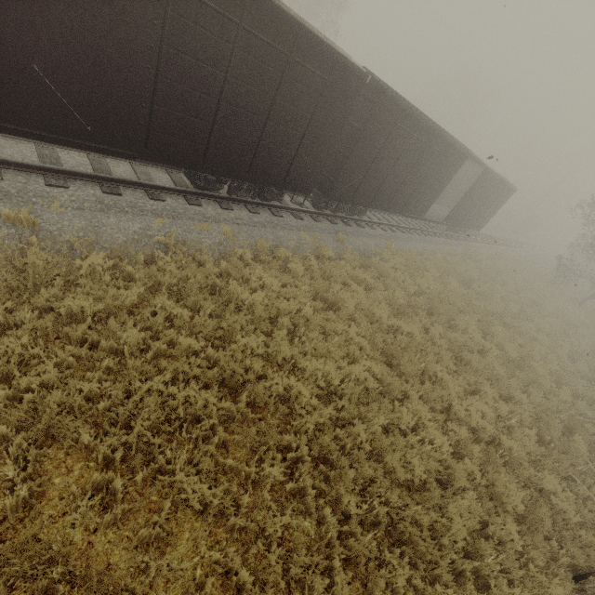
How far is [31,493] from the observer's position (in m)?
3.29

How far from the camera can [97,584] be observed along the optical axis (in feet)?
9.52

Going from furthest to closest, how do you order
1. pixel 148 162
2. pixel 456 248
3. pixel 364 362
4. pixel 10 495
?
pixel 456 248, pixel 148 162, pixel 364 362, pixel 10 495

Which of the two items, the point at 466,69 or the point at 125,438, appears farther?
the point at 466,69

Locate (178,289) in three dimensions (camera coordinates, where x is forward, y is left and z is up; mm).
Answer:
(6668, 2657, 177)

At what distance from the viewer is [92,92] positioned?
5344 millimetres

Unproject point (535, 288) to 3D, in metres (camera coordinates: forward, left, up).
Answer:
(24.66, -19.76, 0.73)

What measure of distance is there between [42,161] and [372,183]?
10.2 metres

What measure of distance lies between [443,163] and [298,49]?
31.1 feet

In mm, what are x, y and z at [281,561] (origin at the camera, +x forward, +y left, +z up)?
(3594, 197, -3195)

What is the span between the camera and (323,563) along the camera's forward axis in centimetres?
376

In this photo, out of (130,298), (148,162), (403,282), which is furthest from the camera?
(403,282)

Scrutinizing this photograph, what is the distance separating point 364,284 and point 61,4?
9.28 m

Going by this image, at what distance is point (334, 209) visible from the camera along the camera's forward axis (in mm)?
11469

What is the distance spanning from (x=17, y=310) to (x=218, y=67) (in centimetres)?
588

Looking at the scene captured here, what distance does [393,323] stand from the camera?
29.2ft

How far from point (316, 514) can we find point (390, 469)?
1.60 m

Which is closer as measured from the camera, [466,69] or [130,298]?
[130,298]

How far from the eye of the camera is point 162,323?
5.51 m

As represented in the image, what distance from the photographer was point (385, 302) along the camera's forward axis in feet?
33.6

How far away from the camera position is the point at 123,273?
6.21 meters

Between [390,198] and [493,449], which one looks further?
[390,198]

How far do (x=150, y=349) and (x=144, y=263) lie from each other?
233 cm
